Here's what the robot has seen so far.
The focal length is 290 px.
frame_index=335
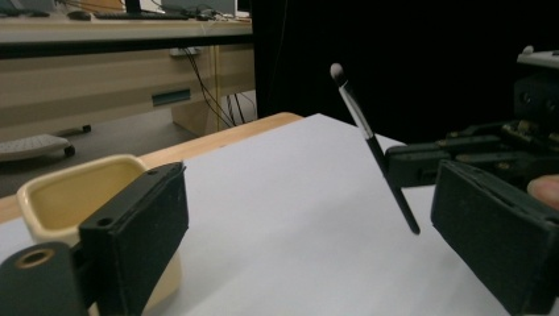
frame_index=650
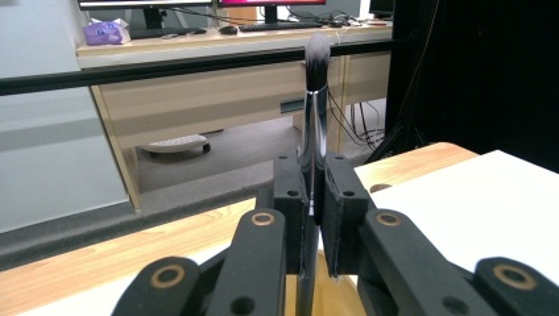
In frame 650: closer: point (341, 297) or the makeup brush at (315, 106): The makeup brush at (315, 106)
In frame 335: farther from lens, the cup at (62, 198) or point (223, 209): Point (223, 209)
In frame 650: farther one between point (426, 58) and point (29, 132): Point (426, 58)
